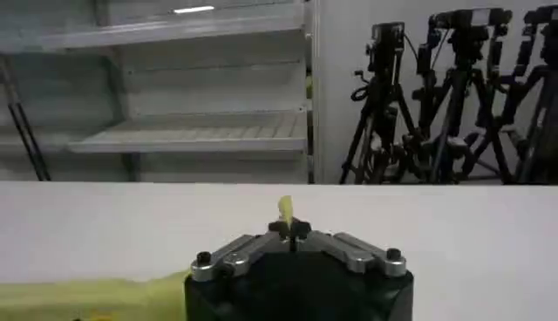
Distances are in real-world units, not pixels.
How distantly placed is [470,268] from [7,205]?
2.349ft

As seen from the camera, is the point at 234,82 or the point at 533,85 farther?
the point at 234,82

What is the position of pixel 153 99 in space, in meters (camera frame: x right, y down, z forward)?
(-0.603, -0.310, 1.349)

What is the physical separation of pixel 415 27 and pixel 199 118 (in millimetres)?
1028

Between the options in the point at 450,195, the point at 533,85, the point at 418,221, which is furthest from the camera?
the point at 533,85

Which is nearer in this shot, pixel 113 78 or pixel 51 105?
pixel 51 105

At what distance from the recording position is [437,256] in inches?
12.74

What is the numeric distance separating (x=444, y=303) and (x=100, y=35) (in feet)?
3.65

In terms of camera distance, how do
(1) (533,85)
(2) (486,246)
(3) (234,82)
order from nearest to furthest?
(2) (486,246) → (1) (533,85) → (3) (234,82)

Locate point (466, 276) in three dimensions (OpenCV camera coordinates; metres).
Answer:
(0.189, 0.113, 0.294)

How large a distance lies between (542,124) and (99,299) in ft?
3.91

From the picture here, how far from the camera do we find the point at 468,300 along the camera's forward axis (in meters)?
0.27

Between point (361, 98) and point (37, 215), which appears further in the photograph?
point (361, 98)

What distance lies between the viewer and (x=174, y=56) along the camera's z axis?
49.57 inches

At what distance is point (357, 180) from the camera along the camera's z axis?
1.03 meters

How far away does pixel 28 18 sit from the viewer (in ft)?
3.14

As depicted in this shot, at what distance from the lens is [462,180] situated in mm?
1096

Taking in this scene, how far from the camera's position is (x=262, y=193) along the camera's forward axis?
487mm

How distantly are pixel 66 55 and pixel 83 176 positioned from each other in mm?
470

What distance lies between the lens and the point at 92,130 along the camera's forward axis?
1201 millimetres

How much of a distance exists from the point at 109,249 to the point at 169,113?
1.10m

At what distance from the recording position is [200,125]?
3.892ft

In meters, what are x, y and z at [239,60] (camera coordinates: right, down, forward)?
(-0.184, -0.448, 1.228)
